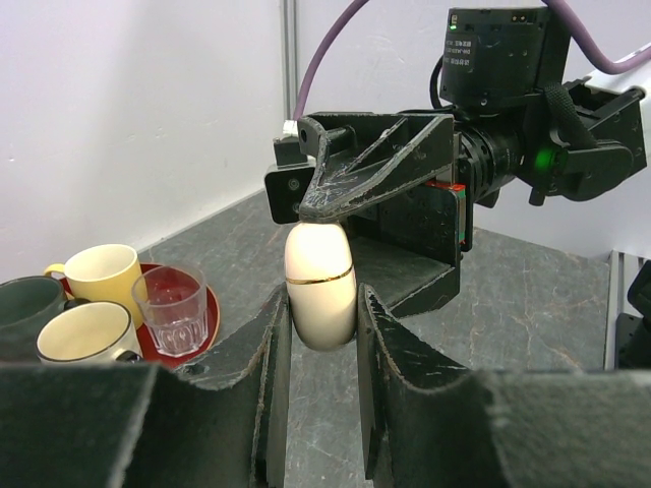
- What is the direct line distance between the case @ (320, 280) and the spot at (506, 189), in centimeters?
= 74.9
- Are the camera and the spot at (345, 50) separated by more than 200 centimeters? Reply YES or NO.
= NO
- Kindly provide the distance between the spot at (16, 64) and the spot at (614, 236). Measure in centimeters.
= 96.4
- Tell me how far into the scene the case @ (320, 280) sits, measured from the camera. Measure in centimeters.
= 12.5
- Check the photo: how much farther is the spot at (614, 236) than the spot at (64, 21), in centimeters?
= 18.9
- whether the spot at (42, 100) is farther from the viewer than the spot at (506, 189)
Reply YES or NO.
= NO
